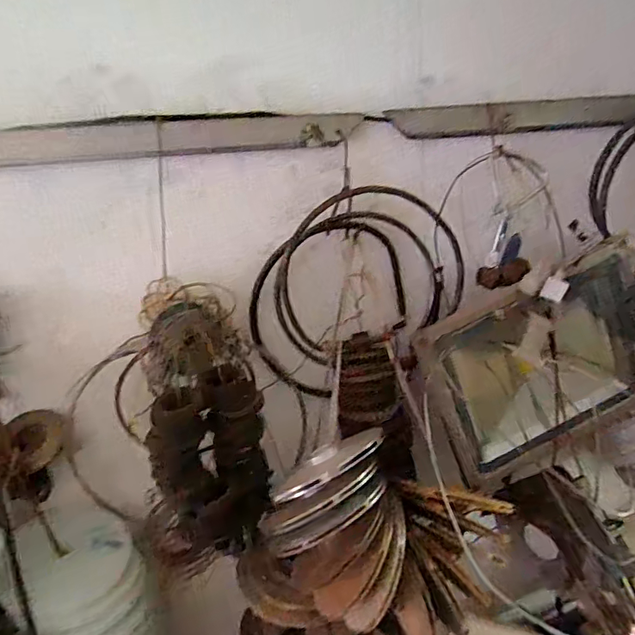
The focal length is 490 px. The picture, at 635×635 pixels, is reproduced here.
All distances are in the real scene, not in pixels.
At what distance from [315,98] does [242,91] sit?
6.8cm

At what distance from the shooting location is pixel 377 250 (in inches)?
19.25

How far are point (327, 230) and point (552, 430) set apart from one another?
0.301 m

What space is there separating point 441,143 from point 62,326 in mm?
411

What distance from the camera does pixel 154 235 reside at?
1.482 ft

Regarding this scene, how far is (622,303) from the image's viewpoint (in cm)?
47.3

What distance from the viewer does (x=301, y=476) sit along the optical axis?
41.2cm

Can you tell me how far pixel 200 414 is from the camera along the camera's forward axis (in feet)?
1.411

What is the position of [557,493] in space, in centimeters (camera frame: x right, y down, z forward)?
(24.5, 18.0, 50.3)

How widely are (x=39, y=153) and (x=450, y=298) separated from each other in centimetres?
39.8

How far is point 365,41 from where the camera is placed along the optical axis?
46.9cm

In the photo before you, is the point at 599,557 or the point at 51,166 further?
the point at 599,557

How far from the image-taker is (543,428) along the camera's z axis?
0.495 meters

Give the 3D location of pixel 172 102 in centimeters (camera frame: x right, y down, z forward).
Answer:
(-12.8, -18.9, 43.4)

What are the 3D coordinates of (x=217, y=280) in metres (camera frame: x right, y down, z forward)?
(-0.098, -0.036, 0.482)

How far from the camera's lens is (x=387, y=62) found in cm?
47.3

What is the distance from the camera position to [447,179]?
0.489 metres

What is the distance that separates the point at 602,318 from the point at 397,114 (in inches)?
11.09

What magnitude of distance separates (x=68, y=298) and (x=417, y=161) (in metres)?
0.366
